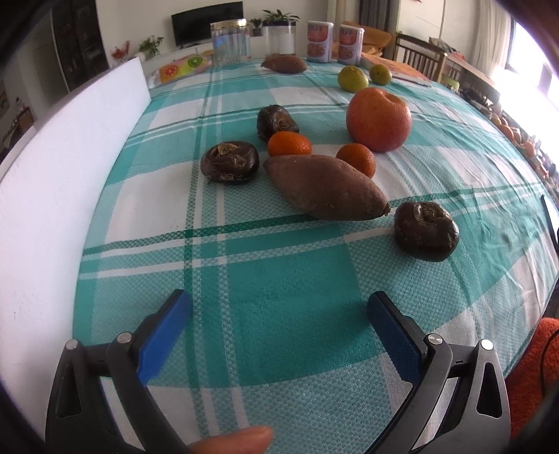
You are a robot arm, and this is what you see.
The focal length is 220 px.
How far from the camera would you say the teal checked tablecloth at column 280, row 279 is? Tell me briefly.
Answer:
Roughly 4.6 inches from the viewpoint.
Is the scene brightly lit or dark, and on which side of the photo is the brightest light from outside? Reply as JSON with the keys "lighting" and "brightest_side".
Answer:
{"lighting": "bright", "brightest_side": "right"}
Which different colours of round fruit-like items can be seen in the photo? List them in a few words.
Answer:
dark brown, orange, reddish-orange, green
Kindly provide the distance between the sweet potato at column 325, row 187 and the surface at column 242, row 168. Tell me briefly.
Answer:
approx 2.4 inches
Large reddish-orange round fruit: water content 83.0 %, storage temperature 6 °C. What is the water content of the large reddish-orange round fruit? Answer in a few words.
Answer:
83.0 %
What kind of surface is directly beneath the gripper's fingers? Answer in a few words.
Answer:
a cloth-covered table
